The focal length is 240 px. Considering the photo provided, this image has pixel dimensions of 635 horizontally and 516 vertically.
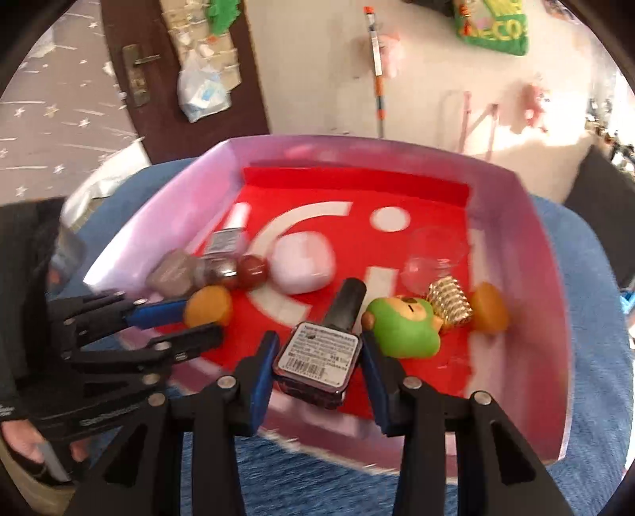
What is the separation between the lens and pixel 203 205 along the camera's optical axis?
24.6 cm

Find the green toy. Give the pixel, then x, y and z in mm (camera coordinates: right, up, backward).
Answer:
[405, 328], at (46, -28, -121)

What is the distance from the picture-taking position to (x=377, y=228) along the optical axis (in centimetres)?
21.5

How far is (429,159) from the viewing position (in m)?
0.19

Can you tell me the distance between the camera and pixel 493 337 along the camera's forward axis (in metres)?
0.14

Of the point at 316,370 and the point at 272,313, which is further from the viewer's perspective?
the point at 272,313

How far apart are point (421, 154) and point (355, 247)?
0.352ft

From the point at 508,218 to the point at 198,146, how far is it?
106.6cm

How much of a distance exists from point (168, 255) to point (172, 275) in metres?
0.03

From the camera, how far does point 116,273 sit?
0.536ft

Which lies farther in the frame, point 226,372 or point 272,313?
point 272,313

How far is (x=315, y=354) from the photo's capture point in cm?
10.2

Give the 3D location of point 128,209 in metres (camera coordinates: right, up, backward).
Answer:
(-0.346, 0.121, -0.333)

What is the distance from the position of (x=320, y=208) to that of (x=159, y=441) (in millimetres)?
232

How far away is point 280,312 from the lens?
176 mm

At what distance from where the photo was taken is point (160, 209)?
0.20 metres

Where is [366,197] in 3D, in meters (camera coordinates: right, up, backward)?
(0.049, 0.079, -0.235)
